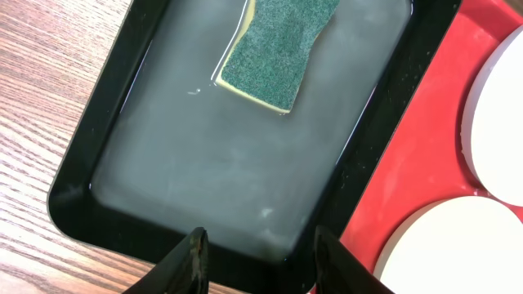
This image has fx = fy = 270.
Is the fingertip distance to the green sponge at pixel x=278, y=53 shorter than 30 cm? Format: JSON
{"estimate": true}
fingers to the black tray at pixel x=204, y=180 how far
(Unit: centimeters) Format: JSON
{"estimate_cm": 12.0}
